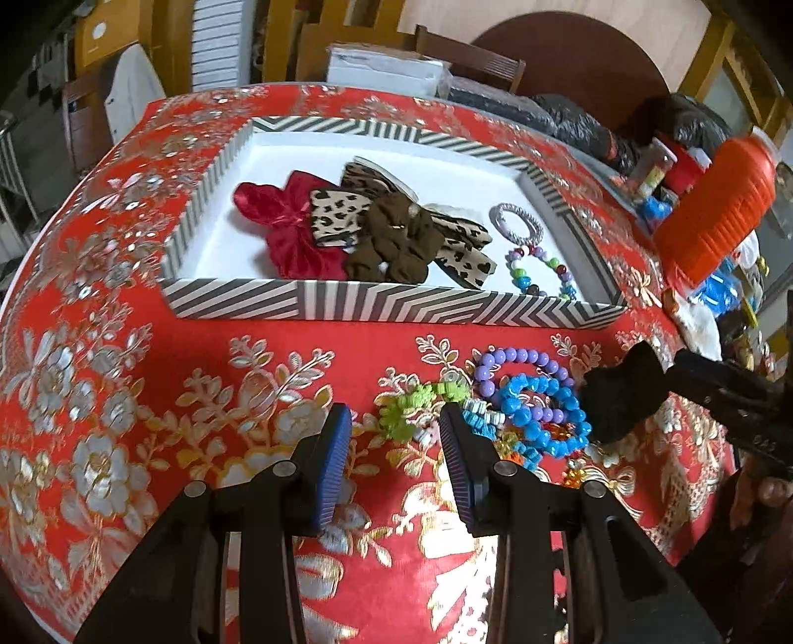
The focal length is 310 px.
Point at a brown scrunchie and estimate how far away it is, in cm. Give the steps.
Position in the image: (400, 233)
Edge pixels: (362, 231), (434, 258)
Apparent size = sqrt((434 - 362)^2 + (258 - 231)^2) = 77 px
Physical size: about 5.0 cm
Distance = focal length * physical size / apparent size = 310 * 5.0 / 77 = 20.1 cm
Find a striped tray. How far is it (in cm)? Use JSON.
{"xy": [252, 298], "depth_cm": 14.2}
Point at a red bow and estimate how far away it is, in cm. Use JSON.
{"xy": [271, 206], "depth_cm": 17.8}
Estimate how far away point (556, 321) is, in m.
0.20
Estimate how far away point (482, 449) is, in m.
0.09
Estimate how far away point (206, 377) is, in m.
0.14
